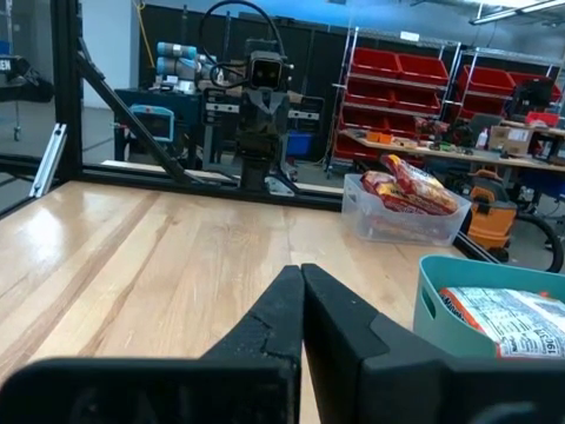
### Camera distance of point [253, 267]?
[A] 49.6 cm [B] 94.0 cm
[A] 49.6 cm

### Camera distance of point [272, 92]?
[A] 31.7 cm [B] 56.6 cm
[B] 56.6 cm

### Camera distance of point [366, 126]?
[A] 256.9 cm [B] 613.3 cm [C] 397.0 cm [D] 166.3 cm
[C] 397.0 cm

